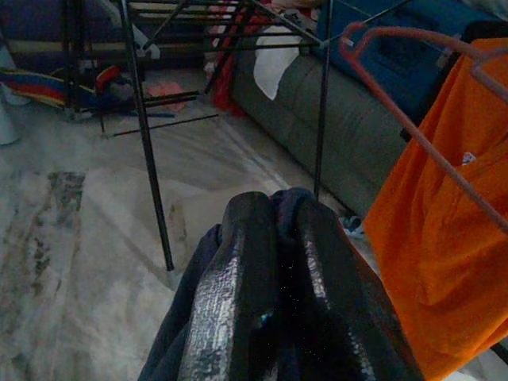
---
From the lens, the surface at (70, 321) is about 70.3 cm away.
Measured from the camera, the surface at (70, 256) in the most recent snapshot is 80.5 cm away.
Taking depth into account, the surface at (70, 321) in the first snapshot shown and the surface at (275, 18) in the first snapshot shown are 94.2 cm apart.
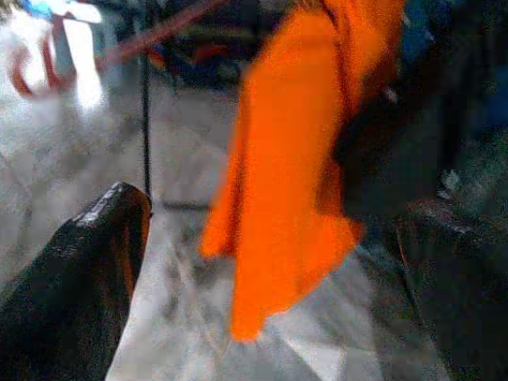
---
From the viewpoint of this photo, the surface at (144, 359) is 77.0 cm away.
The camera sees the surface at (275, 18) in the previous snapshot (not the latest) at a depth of 94.0 cm.
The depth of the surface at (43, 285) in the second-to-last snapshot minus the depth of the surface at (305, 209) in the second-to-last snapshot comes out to 66.5 cm.
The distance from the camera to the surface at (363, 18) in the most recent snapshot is 38.0 cm.
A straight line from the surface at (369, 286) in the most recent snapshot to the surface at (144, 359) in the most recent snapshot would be 54.6 cm long.
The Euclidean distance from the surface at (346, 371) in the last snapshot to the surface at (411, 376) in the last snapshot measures 13.8 cm.
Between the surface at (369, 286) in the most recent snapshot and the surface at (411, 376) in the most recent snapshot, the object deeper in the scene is the surface at (369, 286) in the most recent snapshot.
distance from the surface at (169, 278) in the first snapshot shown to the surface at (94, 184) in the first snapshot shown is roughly 39.5 cm
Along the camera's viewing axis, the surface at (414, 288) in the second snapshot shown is 9.6 cm out.
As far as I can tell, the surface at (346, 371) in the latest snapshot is 79.5 cm from the camera.
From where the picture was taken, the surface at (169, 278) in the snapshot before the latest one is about 82.4 cm away.
